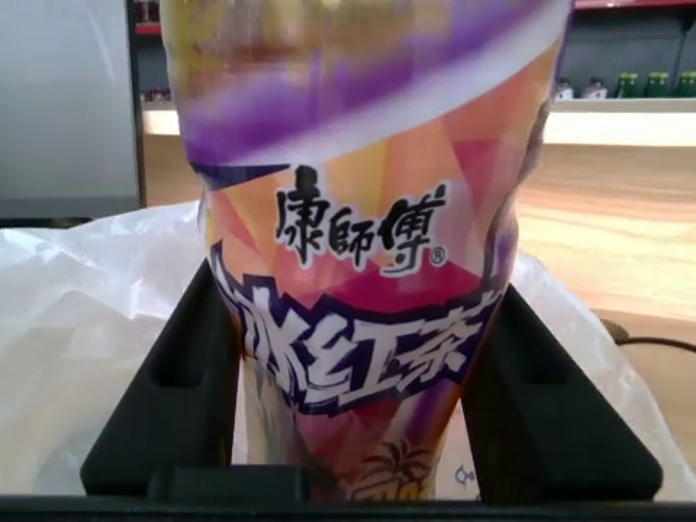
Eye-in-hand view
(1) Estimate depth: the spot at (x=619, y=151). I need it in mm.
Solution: Looks like 379 mm.
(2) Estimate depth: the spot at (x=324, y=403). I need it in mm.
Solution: Looks like 83 mm.
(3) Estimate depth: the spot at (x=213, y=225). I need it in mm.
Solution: Looks like 76 mm.
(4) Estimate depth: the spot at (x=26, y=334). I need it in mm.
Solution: Looks like 149 mm.
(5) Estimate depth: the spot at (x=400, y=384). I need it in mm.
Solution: Looks like 82 mm.
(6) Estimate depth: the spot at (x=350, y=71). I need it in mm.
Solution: Looks like 55 mm.
